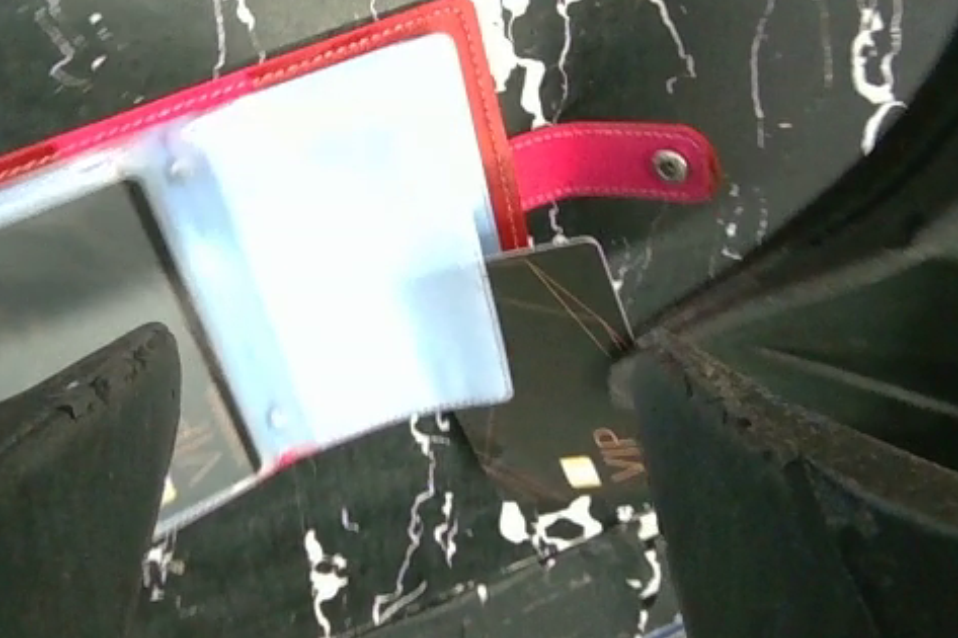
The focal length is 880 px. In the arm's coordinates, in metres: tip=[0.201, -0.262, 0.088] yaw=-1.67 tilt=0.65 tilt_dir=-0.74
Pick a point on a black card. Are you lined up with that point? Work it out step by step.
Black card: at (555, 446)
Where the gripper would land if lowered straight down: (292, 223)
Error right in the image: about 0.066 m
Error up in the image: about -0.070 m
Image right, in the arm's axes = (cos(yaw), sin(yaw)) = (cos(-1.67), sin(-1.67)) = (-0.099, -0.995)
Image up, in the arm's axes = (-sin(yaw), cos(yaw)) = (0.995, -0.099)
Move = error right * image right + error up * image up = 0.066 * (-0.099, -0.995) + (-0.070) * (0.995, -0.099) = (-0.076, -0.059) m
Goal = tip + move = (0.201, -0.262) + (-0.076, -0.059) = (0.125, -0.321) m
Length of the move = sqrt((-0.076)^2 + (-0.059)^2) = 0.096 m
Lined up (within 0.02 m)? 0.096 >= 0.02, so no
